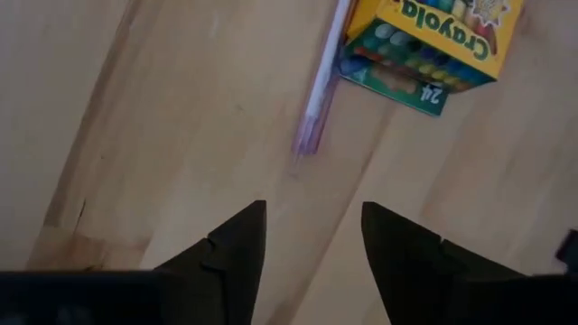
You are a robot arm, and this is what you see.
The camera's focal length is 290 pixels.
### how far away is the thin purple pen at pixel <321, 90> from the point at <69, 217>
137 mm

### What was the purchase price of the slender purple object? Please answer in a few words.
The photograph cannot tell.

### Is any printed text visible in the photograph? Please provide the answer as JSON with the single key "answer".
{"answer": "yes"}

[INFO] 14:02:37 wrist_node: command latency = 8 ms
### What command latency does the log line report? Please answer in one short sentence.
The reported command latency is 8 ms.

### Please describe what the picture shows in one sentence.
The picture shows a yellow and green Crayola box and a slender purple object on a light wooden surface, with two dark gripper fingers at the lower edge.

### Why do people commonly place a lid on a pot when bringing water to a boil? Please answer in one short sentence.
A lid retains heat, so the water boils sooner.

